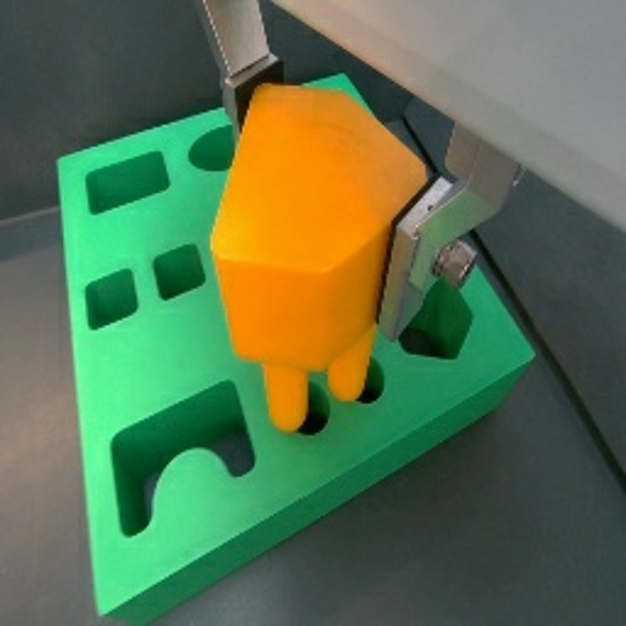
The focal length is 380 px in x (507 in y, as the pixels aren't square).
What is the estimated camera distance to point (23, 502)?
0.696ft

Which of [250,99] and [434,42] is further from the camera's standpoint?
[250,99]

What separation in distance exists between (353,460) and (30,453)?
19.2cm

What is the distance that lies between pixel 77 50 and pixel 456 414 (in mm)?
307

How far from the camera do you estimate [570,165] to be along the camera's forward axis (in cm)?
6.3

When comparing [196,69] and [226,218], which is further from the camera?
[196,69]

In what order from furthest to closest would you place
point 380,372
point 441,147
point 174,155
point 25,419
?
point 441,147, point 174,155, point 25,419, point 380,372

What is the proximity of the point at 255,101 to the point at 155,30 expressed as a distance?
0.193 metres

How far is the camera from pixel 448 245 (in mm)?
109

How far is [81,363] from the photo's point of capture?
196mm

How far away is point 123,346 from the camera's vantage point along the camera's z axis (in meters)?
0.202

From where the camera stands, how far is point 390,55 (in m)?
0.075

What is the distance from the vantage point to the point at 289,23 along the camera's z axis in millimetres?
309

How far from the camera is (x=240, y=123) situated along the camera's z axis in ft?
0.491

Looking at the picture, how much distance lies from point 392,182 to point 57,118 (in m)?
0.276

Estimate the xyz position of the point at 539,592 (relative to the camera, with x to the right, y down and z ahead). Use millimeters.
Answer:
(124, 112, 201)

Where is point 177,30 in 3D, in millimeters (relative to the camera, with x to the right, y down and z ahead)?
(-97, -159, 284)

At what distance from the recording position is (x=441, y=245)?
0.108 metres

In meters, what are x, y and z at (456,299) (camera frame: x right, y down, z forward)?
(0.091, -0.006, 0.231)

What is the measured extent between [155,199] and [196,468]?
14.3cm

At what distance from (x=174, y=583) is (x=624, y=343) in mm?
274

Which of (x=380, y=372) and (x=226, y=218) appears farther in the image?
(x=380, y=372)

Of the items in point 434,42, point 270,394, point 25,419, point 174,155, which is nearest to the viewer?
point 434,42
